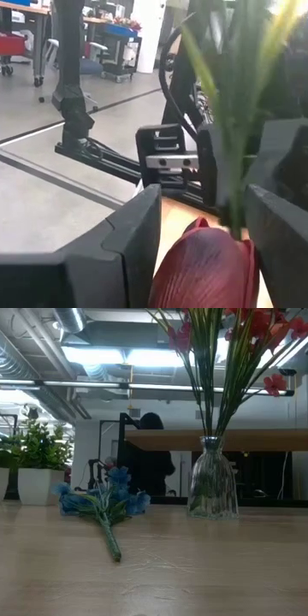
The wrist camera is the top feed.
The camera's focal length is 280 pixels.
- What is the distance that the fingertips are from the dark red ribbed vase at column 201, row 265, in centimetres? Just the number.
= 2.8
